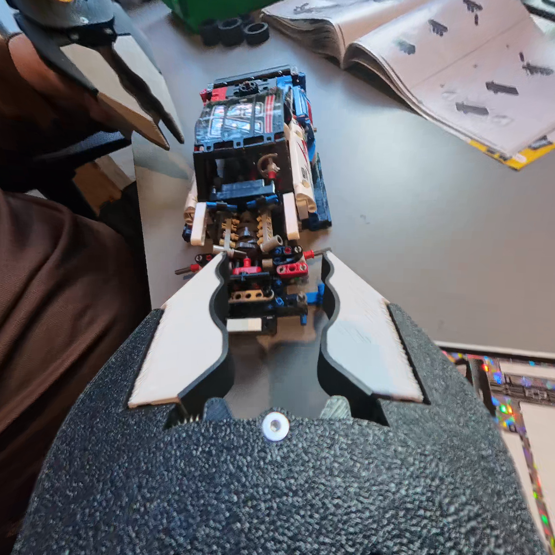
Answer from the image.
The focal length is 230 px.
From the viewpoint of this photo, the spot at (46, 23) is 18.7 centimetres away.
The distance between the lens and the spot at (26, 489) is 21.7 centimetres.
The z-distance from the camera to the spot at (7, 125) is 27.8 centimetres.
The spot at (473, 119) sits 25.0 centimetres from the camera.
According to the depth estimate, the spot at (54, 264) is 21.8 centimetres from the camera.
